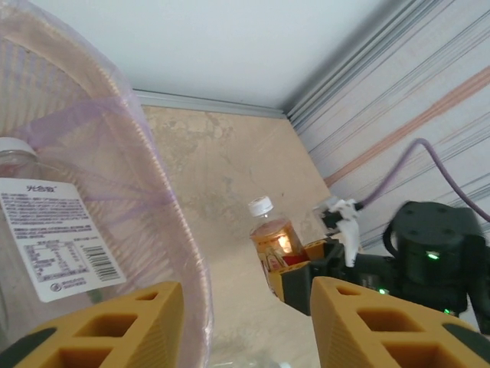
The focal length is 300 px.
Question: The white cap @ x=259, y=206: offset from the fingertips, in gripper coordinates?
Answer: right 2.2 cm / down 15.4 cm / forward 31.1 cm

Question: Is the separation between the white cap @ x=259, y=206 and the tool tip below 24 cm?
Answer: nope

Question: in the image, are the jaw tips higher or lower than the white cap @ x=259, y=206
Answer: lower

